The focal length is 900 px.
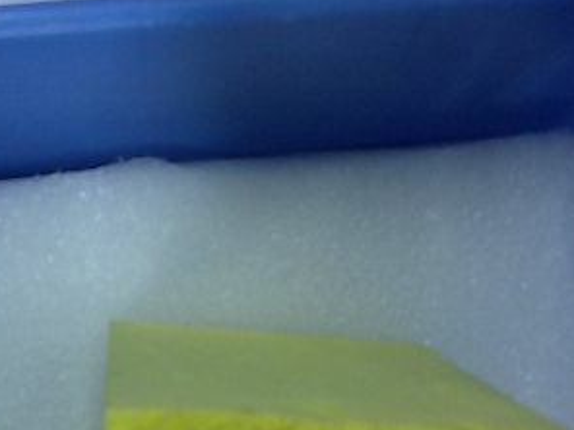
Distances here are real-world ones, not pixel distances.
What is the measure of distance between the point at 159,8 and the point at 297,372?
59 millimetres

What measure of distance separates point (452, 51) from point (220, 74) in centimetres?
3.8

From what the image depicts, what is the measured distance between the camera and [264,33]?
0.140m

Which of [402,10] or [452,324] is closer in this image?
[402,10]

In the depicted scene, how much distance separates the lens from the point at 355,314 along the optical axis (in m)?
0.177

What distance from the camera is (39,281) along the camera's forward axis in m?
0.166

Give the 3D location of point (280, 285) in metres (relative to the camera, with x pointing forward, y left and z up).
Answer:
(0.174, 0.001, -0.014)

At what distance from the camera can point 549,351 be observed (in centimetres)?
18.2

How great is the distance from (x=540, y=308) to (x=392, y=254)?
3.1 centimetres

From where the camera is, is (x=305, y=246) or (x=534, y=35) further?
(x=305, y=246)

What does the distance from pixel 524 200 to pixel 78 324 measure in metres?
0.089

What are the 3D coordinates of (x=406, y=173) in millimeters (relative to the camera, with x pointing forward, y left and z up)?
(177, -23, 8)

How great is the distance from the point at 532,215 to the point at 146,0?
3.49 inches

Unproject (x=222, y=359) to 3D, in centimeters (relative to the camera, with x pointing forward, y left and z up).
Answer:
(14.2, 1.0, -2.3)

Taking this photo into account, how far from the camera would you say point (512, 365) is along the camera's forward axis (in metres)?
0.181

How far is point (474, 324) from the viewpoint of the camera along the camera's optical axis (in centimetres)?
18.0

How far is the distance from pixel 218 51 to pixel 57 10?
0.085ft

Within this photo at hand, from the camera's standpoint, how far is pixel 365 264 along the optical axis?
0.176 metres

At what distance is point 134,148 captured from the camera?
0.169m

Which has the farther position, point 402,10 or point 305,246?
point 305,246

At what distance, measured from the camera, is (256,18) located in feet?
0.447
